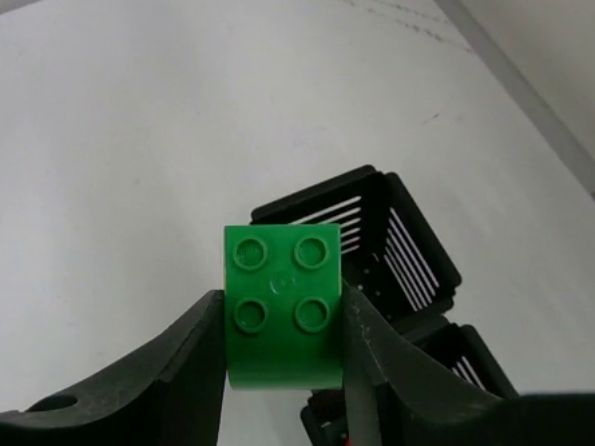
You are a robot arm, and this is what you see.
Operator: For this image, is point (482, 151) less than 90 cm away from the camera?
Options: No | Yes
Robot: Yes
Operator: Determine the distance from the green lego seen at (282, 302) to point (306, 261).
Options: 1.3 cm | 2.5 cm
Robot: 1.3 cm
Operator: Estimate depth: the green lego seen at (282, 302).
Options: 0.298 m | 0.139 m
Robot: 0.139 m
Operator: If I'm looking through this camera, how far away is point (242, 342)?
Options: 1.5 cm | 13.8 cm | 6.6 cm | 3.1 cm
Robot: 13.8 cm
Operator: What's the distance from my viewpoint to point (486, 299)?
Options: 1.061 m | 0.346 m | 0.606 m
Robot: 0.346 m
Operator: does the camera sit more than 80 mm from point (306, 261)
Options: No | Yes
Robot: Yes
